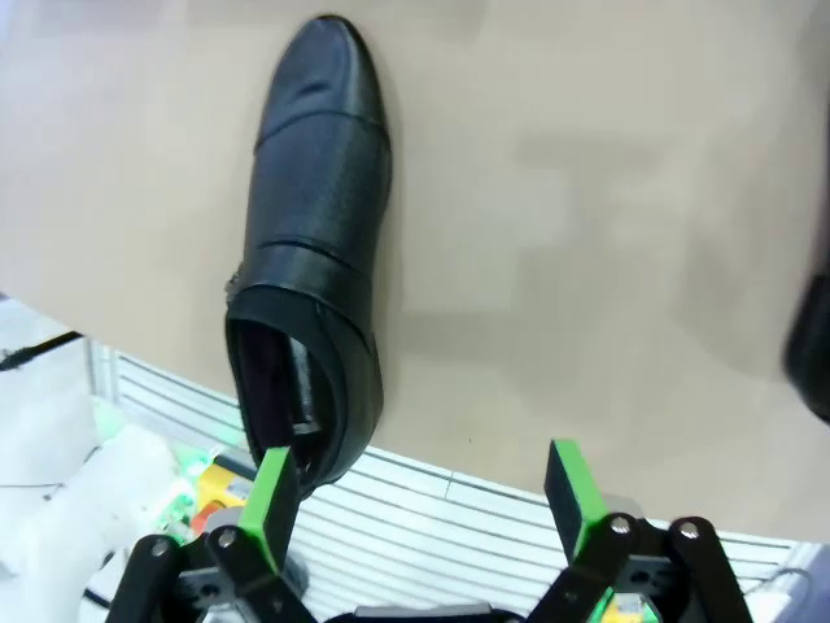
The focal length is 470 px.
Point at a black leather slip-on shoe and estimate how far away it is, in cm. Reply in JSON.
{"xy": [298, 318], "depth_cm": 20.7}
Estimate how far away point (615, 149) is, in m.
0.24
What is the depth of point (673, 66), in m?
0.21
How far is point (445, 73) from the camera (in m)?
0.25
